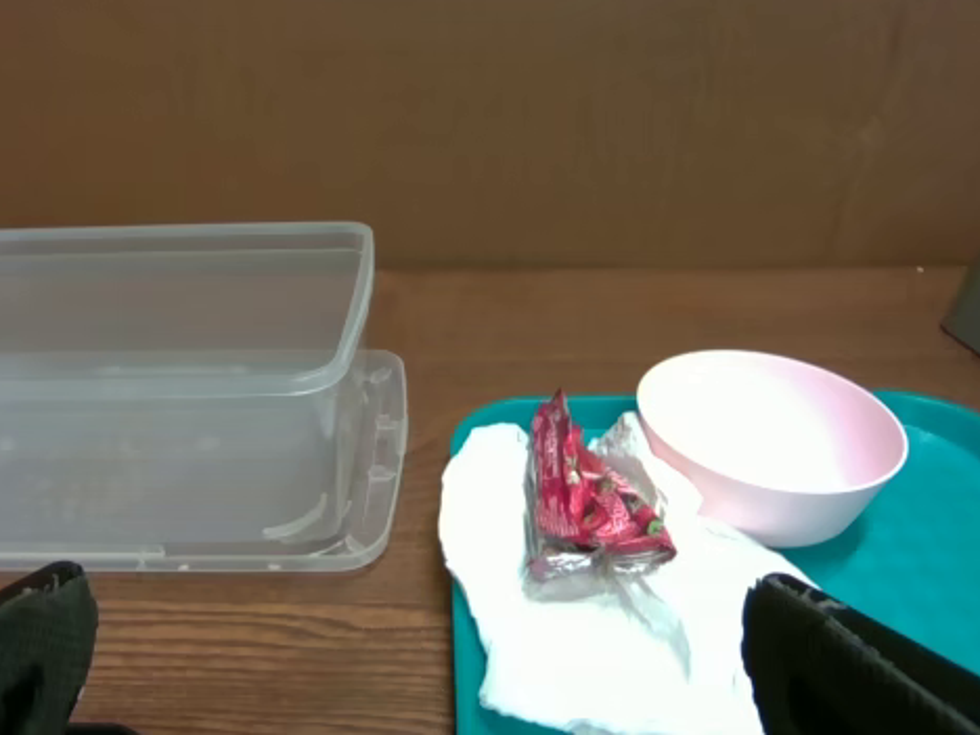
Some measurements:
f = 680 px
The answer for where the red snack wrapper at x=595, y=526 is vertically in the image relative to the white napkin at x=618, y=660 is up.
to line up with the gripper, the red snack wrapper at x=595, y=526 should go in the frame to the left.
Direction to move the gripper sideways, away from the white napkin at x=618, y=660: left.
